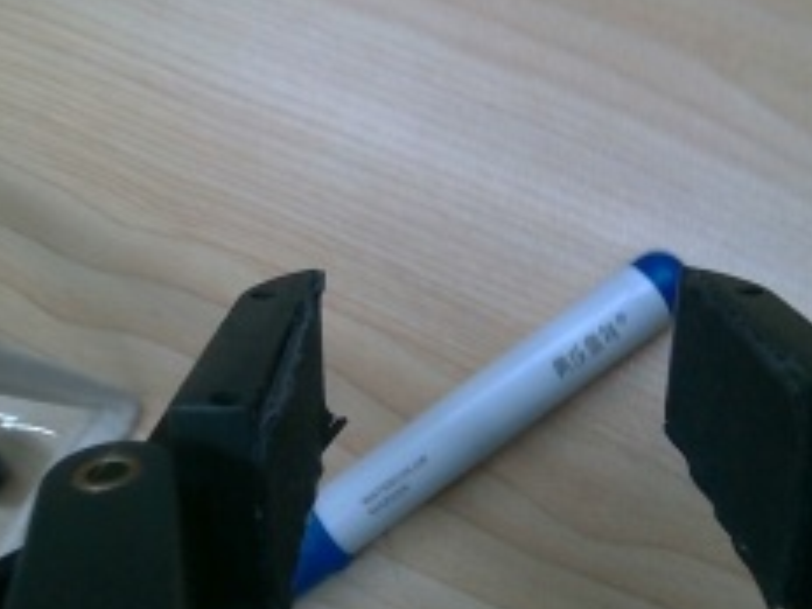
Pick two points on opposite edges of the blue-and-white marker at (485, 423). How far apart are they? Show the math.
Actual span ~ 1.4 cm
Opposite edges: (461, 390), (500, 443)
Span in pixels = sqrt((500 - 461)**2 + (443 - 390)**2) = 66 px
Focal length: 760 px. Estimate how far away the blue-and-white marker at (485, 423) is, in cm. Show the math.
Distance from the camera = focal length * actual span / span in pixels = 760 * 1.4 / 66 = 16.1 cm
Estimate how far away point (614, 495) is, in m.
0.16
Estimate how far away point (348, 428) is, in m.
0.17
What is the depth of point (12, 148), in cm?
20.2
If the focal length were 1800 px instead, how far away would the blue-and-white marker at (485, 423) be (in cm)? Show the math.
Distance from the camera = focal length * actual span / span in pixels = 1800 * 1.4 / 66 = 38.2 cm
